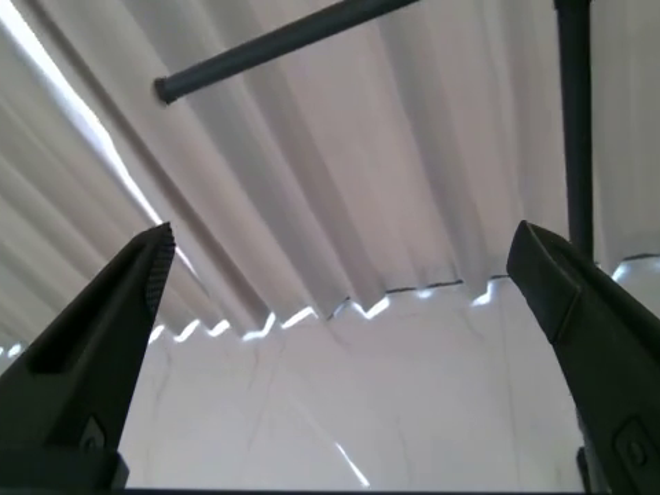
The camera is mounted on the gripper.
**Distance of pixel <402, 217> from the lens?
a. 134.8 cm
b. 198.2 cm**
a.

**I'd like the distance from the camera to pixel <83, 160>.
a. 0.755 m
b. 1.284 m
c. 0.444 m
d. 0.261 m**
b.

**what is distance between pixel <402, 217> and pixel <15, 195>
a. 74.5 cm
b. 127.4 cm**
b.

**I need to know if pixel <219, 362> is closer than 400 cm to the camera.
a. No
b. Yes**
b.

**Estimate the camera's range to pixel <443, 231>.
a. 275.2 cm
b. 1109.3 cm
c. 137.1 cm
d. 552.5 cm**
c.

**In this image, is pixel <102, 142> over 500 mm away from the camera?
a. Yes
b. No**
a.

